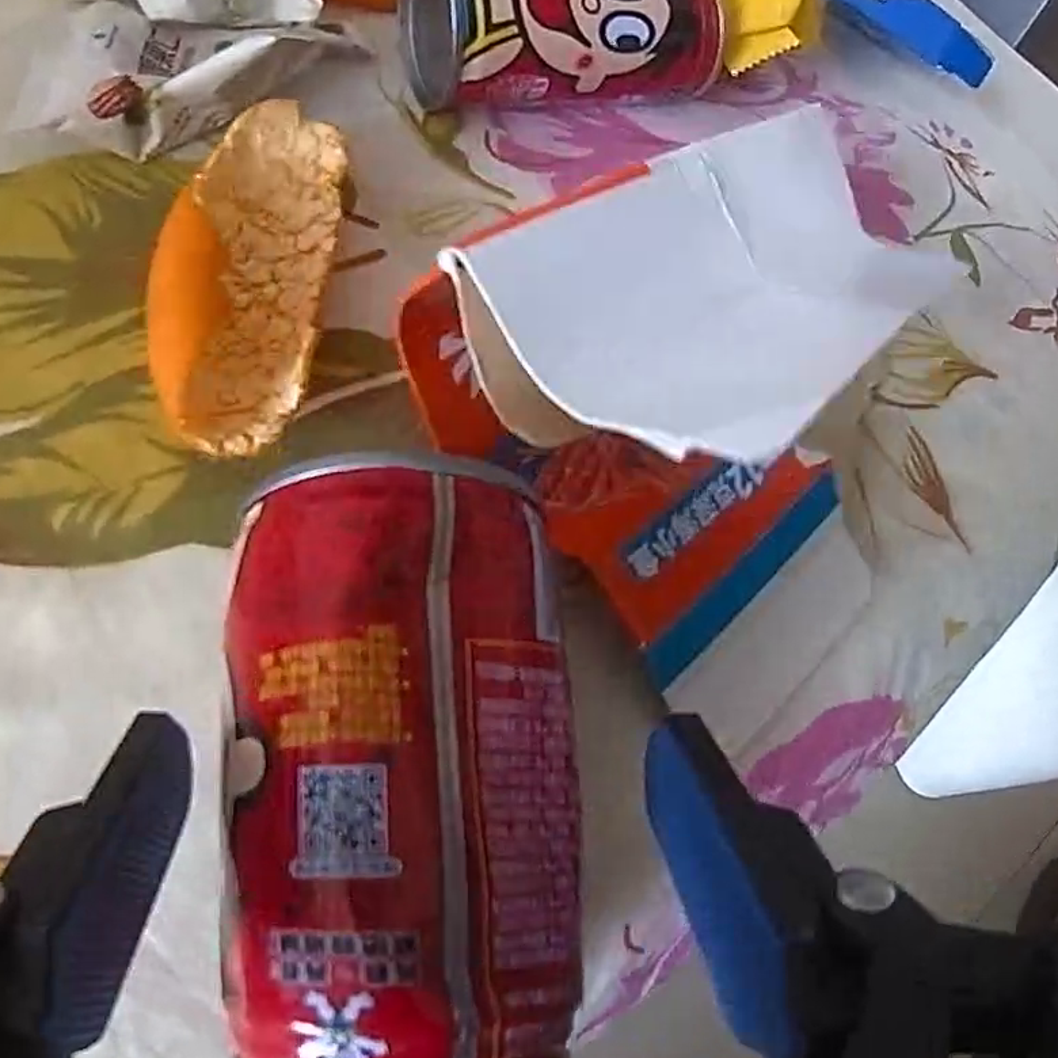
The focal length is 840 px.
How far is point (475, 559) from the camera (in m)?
0.106
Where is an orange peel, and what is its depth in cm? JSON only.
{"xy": [250, 304], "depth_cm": 15.3}
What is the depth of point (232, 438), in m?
0.146
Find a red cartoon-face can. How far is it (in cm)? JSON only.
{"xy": [575, 26], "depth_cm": 18.8}
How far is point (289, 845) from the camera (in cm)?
9.2
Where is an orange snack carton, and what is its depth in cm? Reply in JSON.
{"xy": [725, 548], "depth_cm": 15.4}
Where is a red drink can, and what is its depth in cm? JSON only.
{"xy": [406, 792], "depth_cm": 9.3}
